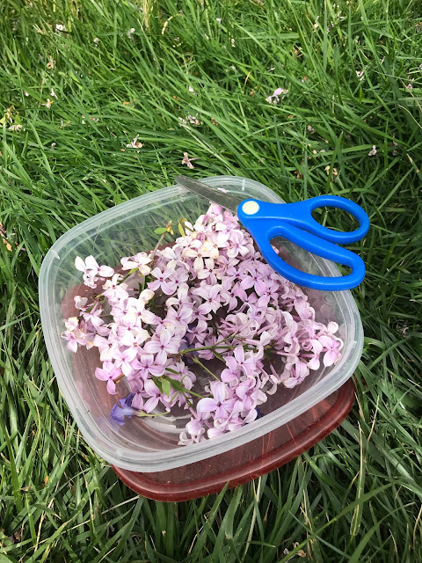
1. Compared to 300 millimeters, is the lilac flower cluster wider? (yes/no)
No
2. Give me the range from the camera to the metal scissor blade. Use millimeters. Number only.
406
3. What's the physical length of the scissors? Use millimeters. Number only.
112
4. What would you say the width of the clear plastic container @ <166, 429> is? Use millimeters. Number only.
181
